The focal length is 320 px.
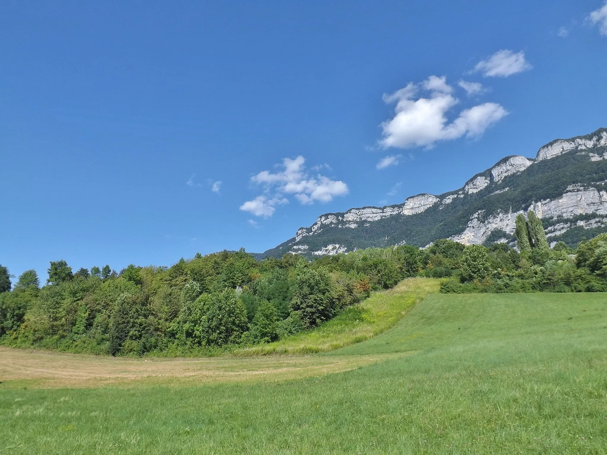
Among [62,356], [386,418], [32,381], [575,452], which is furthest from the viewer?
[62,356]

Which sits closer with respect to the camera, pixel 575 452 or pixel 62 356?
pixel 575 452

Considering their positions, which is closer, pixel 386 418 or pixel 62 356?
pixel 386 418

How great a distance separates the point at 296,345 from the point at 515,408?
128ft

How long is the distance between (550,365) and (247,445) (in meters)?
11.8

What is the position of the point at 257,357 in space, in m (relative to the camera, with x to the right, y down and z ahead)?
(-5.95, 16.75, 40.78)

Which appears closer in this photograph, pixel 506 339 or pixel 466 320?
pixel 506 339

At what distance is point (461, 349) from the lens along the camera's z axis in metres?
24.5

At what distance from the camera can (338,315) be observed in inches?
2288

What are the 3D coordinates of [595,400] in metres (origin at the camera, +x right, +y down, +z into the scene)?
(6.38, 3.78, 6.95)

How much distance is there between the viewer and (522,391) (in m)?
8.20

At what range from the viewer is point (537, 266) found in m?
74.4

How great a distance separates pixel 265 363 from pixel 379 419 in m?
28.7

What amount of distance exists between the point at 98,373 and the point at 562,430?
127 feet

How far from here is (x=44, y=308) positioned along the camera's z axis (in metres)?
67.5

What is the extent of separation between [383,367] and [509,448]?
1543 centimetres

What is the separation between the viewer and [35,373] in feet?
111

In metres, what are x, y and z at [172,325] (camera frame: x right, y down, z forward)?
(-21.92, 16.46, 53.25)

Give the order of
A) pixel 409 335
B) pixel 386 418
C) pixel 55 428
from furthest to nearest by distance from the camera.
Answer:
pixel 409 335 > pixel 55 428 > pixel 386 418

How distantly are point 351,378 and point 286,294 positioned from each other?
45.7 m

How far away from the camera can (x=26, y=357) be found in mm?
51500

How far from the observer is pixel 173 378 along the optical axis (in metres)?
24.8

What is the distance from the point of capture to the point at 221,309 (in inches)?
2039
